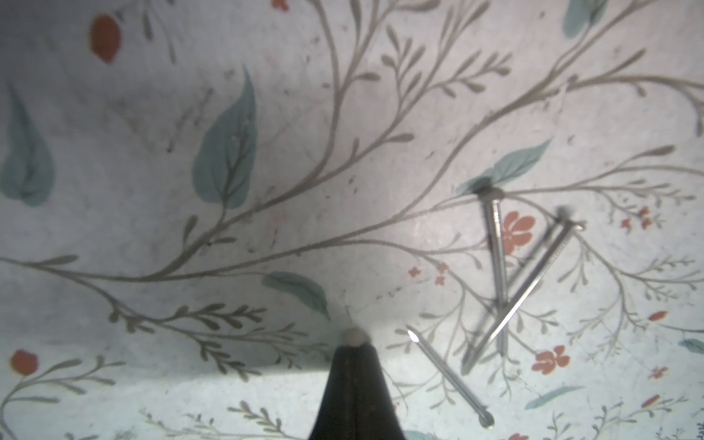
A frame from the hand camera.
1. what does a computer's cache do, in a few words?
stores frequently used data for quick access
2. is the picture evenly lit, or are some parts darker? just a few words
uneven, darker at upper left
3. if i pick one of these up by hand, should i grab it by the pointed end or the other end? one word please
other
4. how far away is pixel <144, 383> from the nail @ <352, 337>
My estimate is 7.7 cm.
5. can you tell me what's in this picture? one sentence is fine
a few metal nails lie on a pale surface printed with leafy vines and small reddish flowers, with a dark gripper tip poking in from the bottom.
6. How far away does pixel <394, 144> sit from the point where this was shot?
Somewhere near 6.6 cm.
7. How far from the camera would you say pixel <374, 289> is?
Close to 8.4 cm.
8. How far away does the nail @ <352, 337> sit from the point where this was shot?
About 9.2 cm.
